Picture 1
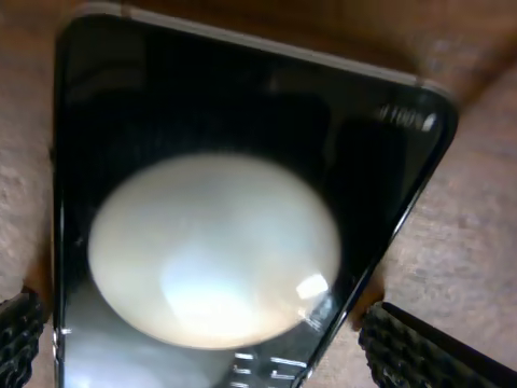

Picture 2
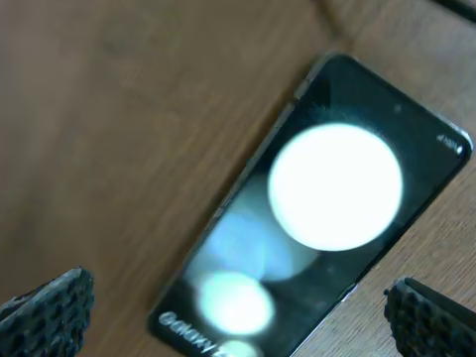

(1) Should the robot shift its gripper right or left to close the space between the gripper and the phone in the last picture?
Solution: Right
